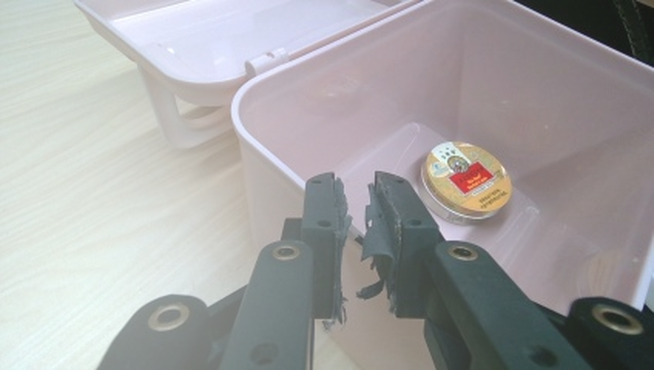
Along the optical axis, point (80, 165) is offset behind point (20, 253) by 4.2 cm.
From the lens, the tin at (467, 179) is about 26.4 cm away.
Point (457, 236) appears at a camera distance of 25.8 cm.
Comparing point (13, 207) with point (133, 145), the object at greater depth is point (133, 145).
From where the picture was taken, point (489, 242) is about 25.9 cm away.
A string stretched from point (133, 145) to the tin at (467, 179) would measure 26.9 cm.
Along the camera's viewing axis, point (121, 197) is 24.2 cm out.
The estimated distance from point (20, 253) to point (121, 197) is 6.4 cm.
